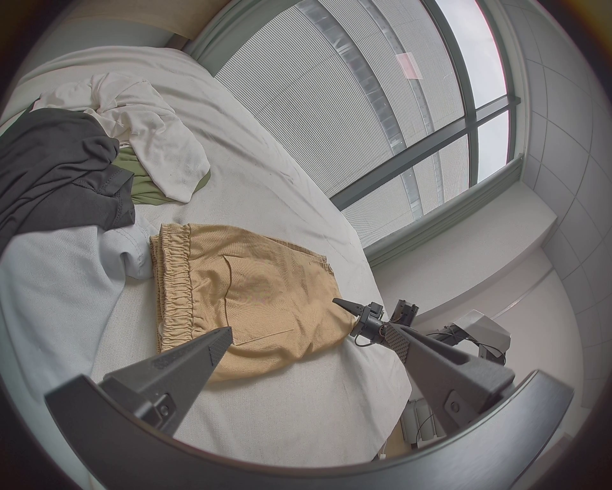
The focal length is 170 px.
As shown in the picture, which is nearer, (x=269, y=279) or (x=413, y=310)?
(x=269, y=279)

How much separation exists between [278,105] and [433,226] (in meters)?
1.929

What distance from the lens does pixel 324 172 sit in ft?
4.164

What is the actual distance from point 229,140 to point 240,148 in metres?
0.043

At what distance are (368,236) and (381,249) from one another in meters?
0.218

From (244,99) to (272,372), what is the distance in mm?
1285

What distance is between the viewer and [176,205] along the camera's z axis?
0.682 feet

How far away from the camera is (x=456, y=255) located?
1.493 meters

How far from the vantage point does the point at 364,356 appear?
1.450 ft

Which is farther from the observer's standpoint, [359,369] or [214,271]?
[359,369]

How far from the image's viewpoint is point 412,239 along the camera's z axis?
5.678ft

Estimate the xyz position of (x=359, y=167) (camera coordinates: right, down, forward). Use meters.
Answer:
(0.458, -0.653, 1.278)

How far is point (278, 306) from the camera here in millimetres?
270

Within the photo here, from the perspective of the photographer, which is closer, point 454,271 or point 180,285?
point 180,285

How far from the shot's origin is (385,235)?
178.4 cm

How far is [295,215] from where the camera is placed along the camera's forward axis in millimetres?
537

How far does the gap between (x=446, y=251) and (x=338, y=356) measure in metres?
2.021

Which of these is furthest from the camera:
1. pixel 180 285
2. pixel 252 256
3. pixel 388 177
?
pixel 388 177

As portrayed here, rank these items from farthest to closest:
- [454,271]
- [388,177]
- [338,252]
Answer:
[454,271] → [388,177] → [338,252]

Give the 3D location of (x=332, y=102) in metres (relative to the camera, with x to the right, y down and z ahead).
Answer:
(0.182, -0.950, 0.878)

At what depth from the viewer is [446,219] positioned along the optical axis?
5.057ft

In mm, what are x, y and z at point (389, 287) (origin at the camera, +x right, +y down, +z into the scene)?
(1033, 524, 1868)

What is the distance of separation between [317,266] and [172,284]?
0.397 meters
